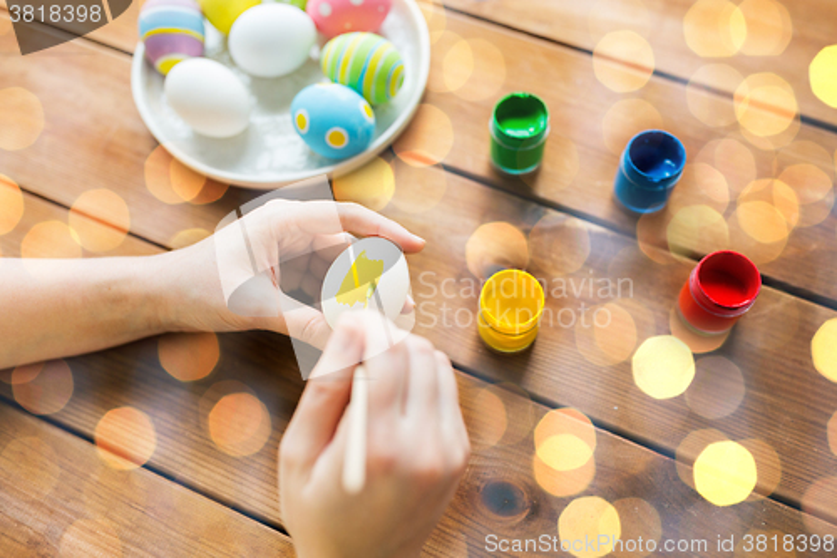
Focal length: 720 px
<question>width of the blue egg with white dots seen at (333, 119)? (Unit: inches)</question>
<answer>1.5</answer>
<question>width of the red paint container seen at (718, 292)? (Unit: inches)</question>
<answer>1.4</answer>
<question>width of the blue paint container seen at (650, 171)? (Unit: inches)</question>
<answer>1.3</answer>
<question>width of the white egg seen at (360, 277)? (Unit: inches)</question>
<answer>1.8</answer>
<question>width of the green paint container seen at (518, 133)? (Unit: inches)</question>
<answer>1.3</answer>
<question>What does the green paint container seen at (518, 133) measure lengthwise? (Unit: inches)</question>
<answer>1.8</answer>
<question>In the real world, how long is the blue paint container seen at (650, 171)? (Unit: inches)</question>
<answer>1.9</answer>
